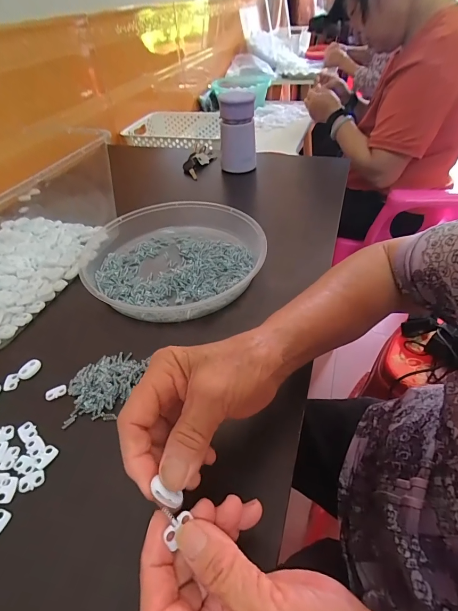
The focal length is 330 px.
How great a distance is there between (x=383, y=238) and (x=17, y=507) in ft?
3.23

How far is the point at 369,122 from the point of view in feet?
2.96

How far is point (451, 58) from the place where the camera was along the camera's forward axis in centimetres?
70.4

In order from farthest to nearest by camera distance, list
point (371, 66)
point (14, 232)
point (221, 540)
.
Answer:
point (371, 66), point (14, 232), point (221, 540)

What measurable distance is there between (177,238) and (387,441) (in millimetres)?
384

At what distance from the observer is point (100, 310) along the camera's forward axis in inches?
15.75

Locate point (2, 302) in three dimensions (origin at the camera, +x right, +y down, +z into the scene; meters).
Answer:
(-0.278, -0.004, 0.404)

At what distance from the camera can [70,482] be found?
0.854 feet

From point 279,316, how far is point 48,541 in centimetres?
23.1

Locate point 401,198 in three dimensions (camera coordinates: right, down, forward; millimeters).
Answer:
(440, -274, 840)

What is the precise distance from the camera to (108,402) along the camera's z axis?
0.30 meters

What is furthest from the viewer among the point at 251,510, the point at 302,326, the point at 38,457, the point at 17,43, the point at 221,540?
the point at 17,43

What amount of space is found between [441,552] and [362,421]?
0.22 m

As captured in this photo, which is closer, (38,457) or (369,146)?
(38,457)

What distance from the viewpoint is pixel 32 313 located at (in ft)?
1.30

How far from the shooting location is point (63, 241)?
500mm

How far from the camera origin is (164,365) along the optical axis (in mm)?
208

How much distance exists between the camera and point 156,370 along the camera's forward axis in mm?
207

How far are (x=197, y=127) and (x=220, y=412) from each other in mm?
1065

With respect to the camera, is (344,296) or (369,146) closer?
(344,296)

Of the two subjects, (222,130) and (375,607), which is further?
(222,130)

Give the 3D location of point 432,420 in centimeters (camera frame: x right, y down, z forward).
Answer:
(20.4, 11.6, 33.0)

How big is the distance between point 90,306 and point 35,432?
0.16 m
